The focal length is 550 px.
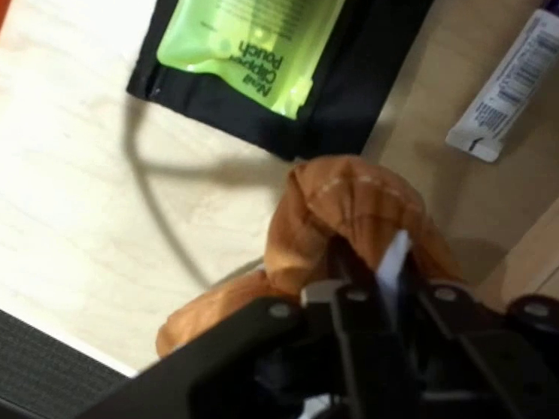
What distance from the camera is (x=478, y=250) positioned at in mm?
269

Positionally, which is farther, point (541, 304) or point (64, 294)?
point (64, 294)

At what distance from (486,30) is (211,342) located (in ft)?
0.620

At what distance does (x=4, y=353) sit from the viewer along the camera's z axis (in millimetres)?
1104

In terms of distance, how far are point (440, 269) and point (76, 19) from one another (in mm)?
186

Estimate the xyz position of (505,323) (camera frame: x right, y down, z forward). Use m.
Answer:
(0.050, 0.025, 0.122)

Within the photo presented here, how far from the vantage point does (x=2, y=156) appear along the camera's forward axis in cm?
26.1

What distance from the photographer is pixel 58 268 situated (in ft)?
0.928

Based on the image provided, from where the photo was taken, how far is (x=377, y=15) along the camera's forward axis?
225 millimetres

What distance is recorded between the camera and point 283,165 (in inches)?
10.13

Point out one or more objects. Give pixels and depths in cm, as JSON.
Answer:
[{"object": "purple-capped white tube", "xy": [511, 83], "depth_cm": 22.7}, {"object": "open drawer", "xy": [14, 189], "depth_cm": 26.7}, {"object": "green nail-clipper pouch", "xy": [263, 30], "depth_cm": 21.2}, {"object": "brown doll", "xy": [330, 212], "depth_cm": 16.1}]

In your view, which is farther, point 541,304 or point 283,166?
point 283,166

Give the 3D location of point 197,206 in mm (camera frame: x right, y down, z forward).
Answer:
(-40, -1, 267)

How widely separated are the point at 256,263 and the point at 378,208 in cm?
12.6

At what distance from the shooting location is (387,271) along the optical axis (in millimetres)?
146

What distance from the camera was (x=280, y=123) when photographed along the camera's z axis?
0.233 metres

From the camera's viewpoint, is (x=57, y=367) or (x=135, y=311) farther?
(x=57, y=367)
